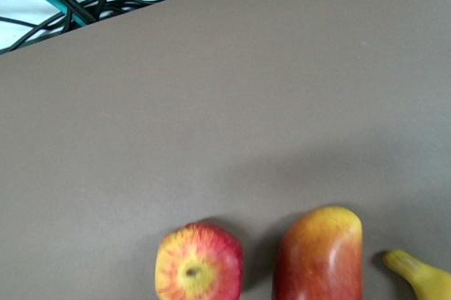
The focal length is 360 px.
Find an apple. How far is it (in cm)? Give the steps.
Pixel: (198, 269)
Edges: (156, 267), (241, 273)
Size in pixels = sqrt((241 - 156)^2 + (273 - 267)^2) = 85 px
Actual size ≈ 6.0 cm
Distance = focal length * actual size / size in pixels = 360 * 6.0 / 85 = 25.4 cm
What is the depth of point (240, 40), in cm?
31.6
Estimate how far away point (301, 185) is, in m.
0.304
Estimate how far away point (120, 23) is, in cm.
33.1
